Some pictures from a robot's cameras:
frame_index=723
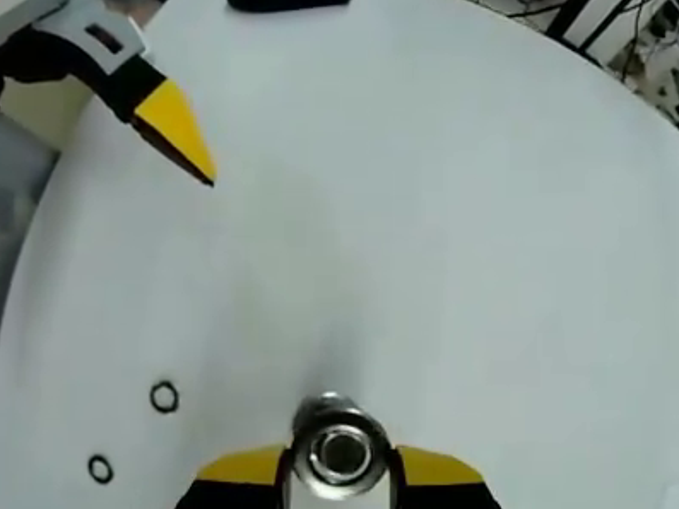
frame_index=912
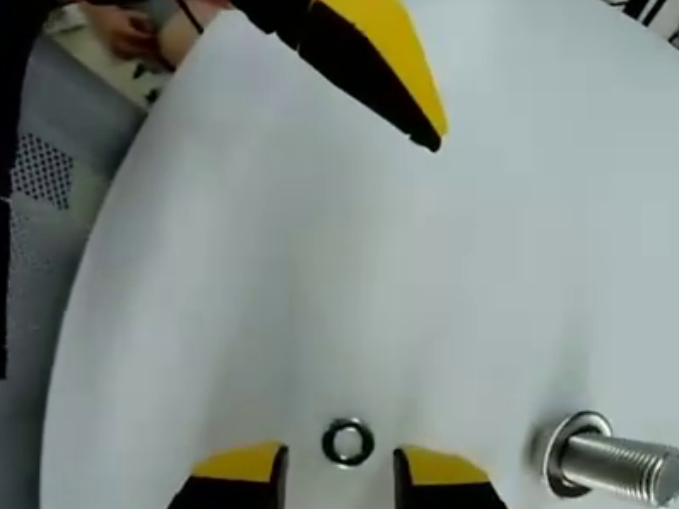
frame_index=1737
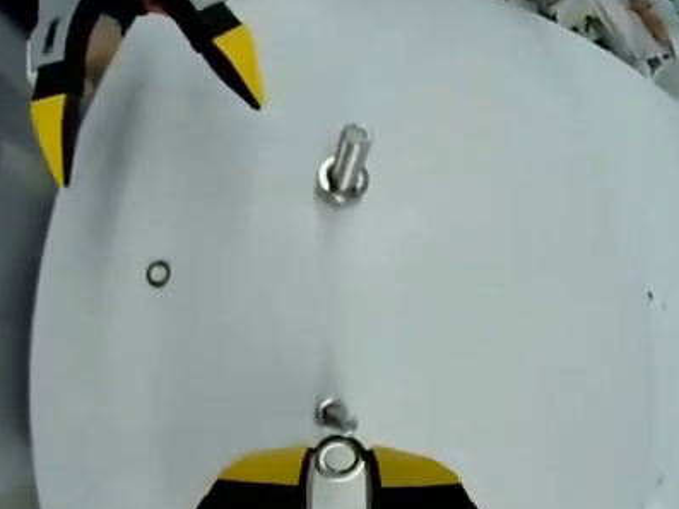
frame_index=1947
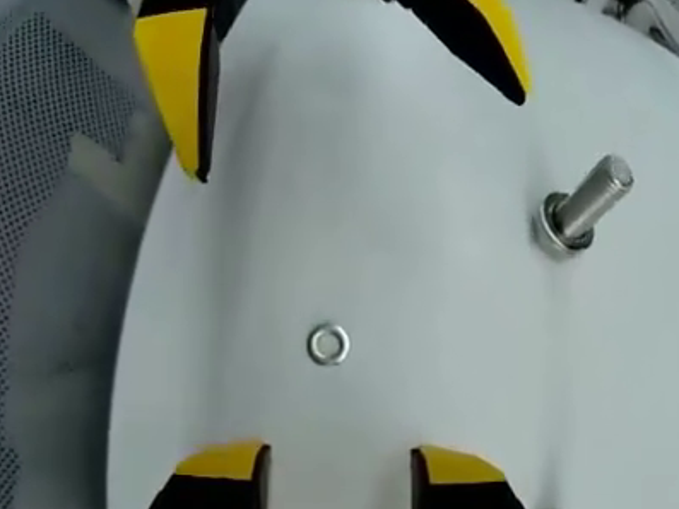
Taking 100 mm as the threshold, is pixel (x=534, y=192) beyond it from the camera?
Yes
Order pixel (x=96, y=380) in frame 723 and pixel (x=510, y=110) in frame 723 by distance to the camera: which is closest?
Pixel (x=96, y=380) in frame 723
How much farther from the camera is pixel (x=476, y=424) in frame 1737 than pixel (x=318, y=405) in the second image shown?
101 mm
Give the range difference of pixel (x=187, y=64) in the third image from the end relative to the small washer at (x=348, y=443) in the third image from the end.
68 mm
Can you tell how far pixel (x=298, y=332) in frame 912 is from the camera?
135 mm
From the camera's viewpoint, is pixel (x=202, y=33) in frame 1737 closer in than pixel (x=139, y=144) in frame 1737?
Yes
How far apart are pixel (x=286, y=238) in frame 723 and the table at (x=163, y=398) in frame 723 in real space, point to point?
115 mm
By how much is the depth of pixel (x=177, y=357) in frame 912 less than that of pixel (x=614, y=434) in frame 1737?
109 mm
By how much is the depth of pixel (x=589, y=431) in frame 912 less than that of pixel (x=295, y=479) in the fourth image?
34 mm
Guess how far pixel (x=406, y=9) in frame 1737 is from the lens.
373 mm
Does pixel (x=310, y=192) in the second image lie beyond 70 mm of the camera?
Yes
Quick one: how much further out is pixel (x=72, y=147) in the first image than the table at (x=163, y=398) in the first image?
38 mm
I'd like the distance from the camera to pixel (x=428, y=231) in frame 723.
216 mm
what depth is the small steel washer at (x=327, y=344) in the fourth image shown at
162 mm
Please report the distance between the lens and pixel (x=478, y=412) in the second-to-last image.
230 mm
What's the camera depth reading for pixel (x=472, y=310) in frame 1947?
168 mm
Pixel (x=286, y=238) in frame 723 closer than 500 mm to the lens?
Yes
